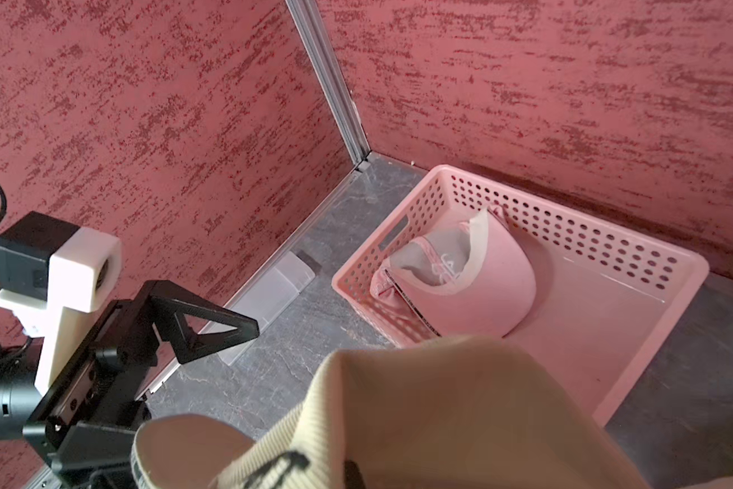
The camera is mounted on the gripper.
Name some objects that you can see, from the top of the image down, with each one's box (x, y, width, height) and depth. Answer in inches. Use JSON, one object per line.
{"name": "pink plastic basket", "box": [333, 165, 375, 260], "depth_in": 18.2}
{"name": "pink cap", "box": [382, 210, 154, 127], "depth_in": 19.9}

